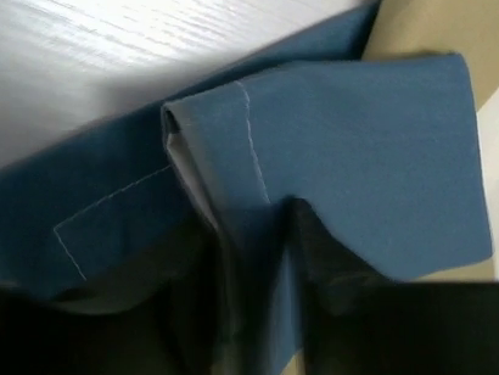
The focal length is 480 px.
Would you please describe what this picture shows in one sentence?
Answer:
A close-up of folded blue fabric with pale stitching, with dark, blurry gripper fingers at the bottom and a light surface and tan material around it.
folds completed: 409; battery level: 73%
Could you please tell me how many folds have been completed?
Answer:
409 folds
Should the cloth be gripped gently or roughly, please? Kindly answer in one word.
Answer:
Gently
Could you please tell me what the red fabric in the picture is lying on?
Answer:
The fabric is blue, not red.
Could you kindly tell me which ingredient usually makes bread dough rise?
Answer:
Yeast
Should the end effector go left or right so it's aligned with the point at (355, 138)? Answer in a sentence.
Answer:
To center on the point at (355, 138), the arm must translate right.
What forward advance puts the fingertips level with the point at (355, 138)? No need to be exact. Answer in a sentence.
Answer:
The point at (355, 138) lies ahead of the gripper tips, along the gripper axis, by 13 millimetres.
